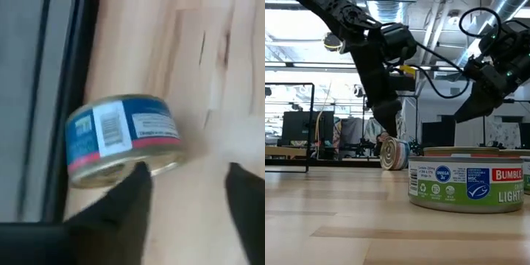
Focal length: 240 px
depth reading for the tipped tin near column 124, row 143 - 13.8 centimeters
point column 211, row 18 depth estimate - 19.2 centimeters
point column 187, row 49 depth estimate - 20.3 centimeters
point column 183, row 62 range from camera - 20.4 centimeters
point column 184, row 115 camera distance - 20.0 centimeters
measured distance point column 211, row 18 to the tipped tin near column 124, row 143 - 13.5 centimeters
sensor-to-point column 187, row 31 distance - 20.3 centimeters
